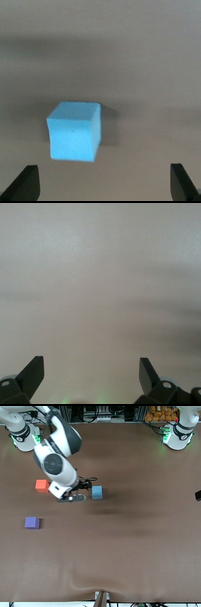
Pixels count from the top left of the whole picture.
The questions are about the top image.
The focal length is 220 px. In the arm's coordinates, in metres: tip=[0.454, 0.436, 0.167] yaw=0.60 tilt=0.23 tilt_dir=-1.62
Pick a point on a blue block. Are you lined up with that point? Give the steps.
Blue block: pixel (74, 131)
Spot straight below the gripper: (126, 95)
Gap right in the picture ≈ -0.055 m
Gap up in the picture ≈ -0.023 m
Picture right, in the arm's axes = (cos(yaw), sin(yaw)) = (cos(0.60), sin(0.60)) = (0.825, 0.565)
Picture up, in the arm's axes = (-sin(yaw), cos(yaw)) = (-0.565, 0.825)
Move = gap right · picture right + gap up · picture up = -0.055 · (0.825, 0.565) + (-0.023) · (-0.565, 0.825) = (-0.032, -0.050) m
New position = tip + move = (0.454, 0.436) + (-0.032, -0.050) = (0.422, 0.386) m
Length of the move = √((-0.032)² + (-0.050)²) = 0.059 m
Lined up (within 0.02 m)? 0.059 ≥ 0.02, so no
